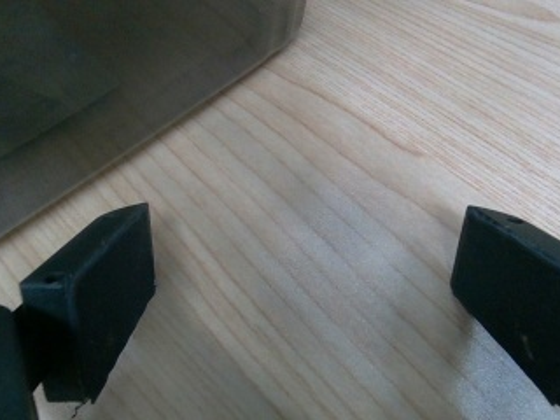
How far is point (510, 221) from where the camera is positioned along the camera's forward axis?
0.081 meters

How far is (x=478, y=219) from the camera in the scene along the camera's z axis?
82 mm

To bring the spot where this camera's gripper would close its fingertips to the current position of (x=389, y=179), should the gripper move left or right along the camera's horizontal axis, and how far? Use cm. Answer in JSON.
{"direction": "right", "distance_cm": 2.9}

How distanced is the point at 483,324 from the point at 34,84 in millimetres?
108

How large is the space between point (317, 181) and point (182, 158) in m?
0.043

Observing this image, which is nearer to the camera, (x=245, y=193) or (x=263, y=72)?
(x=245, y=193)

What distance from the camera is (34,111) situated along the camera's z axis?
8.2 cm

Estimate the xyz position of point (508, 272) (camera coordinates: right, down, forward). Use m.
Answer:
(0.044, 0.012, 0.074)

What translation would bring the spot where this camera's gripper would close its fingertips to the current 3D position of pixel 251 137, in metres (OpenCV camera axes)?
(-0.014, -0.030, 0.011)

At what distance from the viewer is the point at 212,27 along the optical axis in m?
0.103

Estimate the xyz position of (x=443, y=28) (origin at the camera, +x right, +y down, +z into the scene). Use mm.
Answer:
(64, -71, 151)

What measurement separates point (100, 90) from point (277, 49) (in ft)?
0.231

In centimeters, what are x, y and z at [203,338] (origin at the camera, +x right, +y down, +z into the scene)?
(-1.9, 3.2, 9.4)

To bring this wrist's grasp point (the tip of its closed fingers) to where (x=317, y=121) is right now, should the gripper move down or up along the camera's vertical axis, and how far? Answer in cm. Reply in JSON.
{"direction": "up", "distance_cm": 3.6}

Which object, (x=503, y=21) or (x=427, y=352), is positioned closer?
(x=427, y=352)

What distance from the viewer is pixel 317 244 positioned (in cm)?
10.7

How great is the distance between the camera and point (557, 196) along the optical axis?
116 millimetres

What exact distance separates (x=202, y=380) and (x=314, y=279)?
3.8 cm

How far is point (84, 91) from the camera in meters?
0.088

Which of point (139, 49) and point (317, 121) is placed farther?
point (317, 121)

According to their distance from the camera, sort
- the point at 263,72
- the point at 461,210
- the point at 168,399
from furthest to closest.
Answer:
the point at 263,72, the point at 461,210, the point at 168,399

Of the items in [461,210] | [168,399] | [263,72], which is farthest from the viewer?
[263,72]

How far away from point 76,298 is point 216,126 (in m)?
0.079

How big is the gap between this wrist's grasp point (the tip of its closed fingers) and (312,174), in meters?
0.019

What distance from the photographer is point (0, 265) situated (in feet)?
0.331

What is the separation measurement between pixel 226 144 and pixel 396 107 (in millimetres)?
59

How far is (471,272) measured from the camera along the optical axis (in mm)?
84
